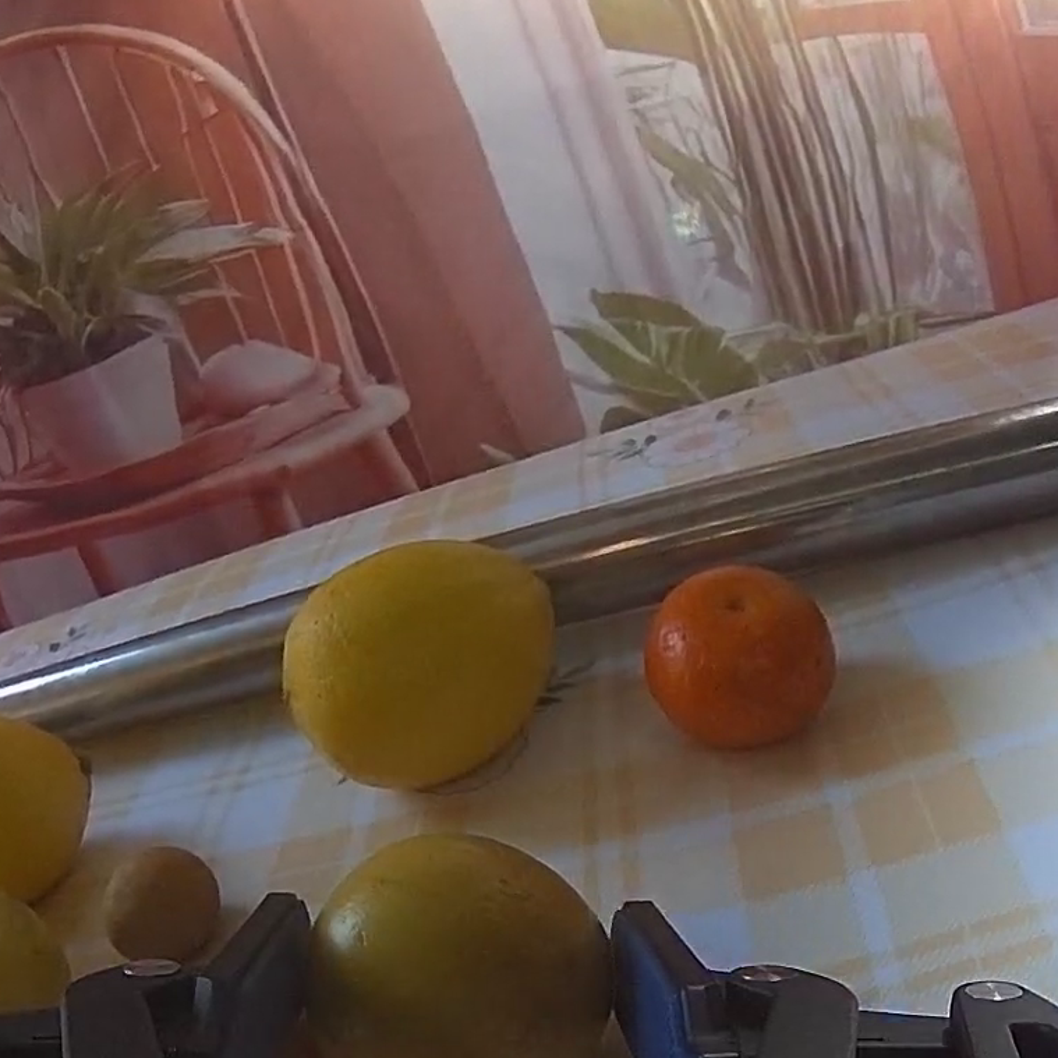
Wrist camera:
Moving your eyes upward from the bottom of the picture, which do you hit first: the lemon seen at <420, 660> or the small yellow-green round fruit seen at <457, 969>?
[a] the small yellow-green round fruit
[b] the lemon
a
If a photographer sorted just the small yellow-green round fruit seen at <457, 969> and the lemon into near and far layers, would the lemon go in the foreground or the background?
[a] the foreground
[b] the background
b
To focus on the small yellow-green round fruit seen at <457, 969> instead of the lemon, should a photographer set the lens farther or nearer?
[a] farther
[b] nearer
b
